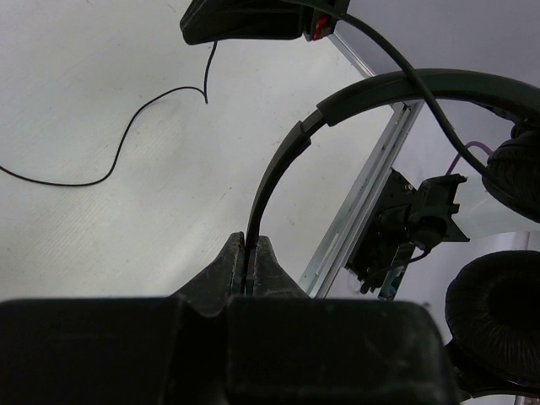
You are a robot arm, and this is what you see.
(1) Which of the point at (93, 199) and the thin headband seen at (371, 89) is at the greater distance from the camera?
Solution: point at (93, 199)
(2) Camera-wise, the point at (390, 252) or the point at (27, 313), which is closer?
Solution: point at (27, 313)
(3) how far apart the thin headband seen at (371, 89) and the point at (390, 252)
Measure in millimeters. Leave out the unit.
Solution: 464
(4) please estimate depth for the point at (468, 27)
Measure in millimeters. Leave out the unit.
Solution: 519
